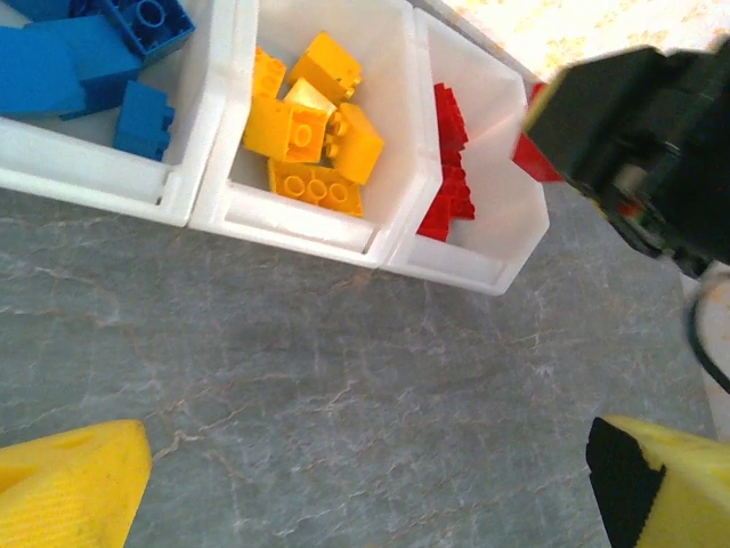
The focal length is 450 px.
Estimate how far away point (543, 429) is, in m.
0.379
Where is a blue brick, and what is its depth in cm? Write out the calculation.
Position in the image: (39, 80)
Edge pixels: (42, 34), (42, 114)
Apparent size = 114 - 34 = 80 px
Actual size ≈ 3.5 cm
Depth = focal length × actual size / apparent size = 450 × 3.5 / 80 = 19.7 cm
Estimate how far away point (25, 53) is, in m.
0.184
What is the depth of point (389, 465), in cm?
28.5
